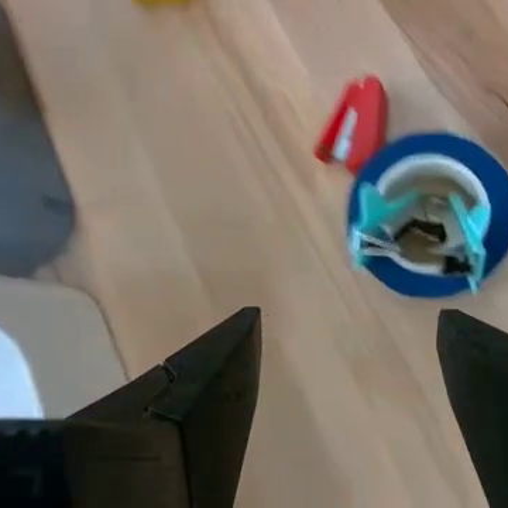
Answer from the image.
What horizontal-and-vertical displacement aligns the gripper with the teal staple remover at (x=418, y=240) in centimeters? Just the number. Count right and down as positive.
+2.9, -0.2
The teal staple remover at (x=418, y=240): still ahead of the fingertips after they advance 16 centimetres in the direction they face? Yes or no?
no
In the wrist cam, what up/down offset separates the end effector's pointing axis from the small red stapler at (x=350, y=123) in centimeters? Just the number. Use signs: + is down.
-4.3
